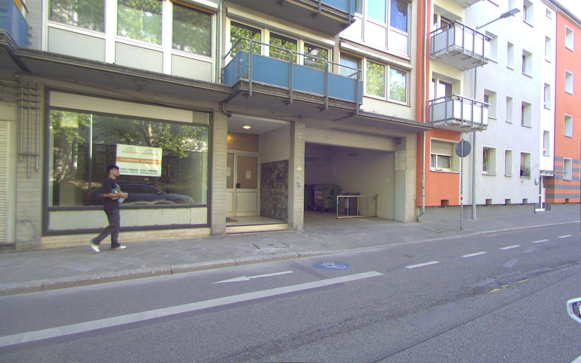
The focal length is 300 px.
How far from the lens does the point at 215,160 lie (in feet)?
26.8

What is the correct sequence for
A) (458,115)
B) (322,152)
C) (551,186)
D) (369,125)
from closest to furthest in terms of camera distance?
(369,125), (458,115), (322,152), (551,186)

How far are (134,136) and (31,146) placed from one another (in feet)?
24.1

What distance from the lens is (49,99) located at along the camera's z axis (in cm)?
645

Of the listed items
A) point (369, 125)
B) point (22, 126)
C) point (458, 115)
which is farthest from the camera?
point (458, 115)

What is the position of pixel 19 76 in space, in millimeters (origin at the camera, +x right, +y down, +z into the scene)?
(-5624, -2112, 6140)

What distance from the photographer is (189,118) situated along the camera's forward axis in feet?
26.1

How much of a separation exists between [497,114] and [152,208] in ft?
55.0

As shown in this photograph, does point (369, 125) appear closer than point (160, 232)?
No

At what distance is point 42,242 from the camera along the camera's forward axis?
251 inches

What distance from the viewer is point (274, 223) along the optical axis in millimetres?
9458

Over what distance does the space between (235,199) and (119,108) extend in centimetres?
499

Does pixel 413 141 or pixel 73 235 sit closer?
pixel 73 235

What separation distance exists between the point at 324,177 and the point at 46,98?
42.0 feet

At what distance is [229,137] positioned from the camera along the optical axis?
35.9ft

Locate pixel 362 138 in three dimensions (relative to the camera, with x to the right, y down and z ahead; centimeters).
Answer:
(275, -171, 1168)

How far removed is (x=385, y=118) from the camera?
33.6 ft

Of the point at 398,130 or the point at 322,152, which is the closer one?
the point at 398,130

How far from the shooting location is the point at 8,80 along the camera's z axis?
20.1ft

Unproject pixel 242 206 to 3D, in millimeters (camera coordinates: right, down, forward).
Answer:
(-1886, 836, 11226)

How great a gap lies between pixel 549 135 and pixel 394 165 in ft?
44.9

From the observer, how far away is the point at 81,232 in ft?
22.2

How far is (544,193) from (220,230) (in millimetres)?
21013
